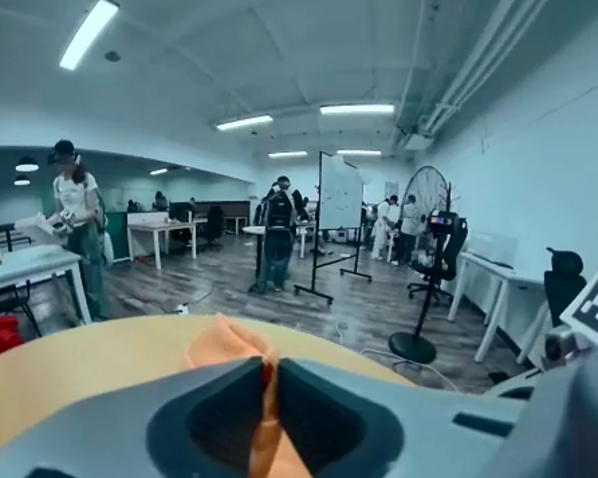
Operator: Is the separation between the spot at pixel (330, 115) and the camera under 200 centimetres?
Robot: No
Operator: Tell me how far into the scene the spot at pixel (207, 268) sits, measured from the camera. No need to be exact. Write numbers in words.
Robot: Three hundred fourteen centimetres
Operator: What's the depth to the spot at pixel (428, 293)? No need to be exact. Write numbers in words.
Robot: One hundred forty centimetres
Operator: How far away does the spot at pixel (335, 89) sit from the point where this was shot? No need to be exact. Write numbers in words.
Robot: Three hundred fifty-seven centimetres
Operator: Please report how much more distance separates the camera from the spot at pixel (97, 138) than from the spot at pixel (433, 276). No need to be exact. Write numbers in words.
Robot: Eighty-six centimetres
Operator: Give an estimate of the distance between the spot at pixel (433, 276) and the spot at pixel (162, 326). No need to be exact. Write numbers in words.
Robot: One hundred sixty-six centimetres
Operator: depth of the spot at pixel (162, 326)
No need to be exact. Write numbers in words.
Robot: Forty-one centimetres
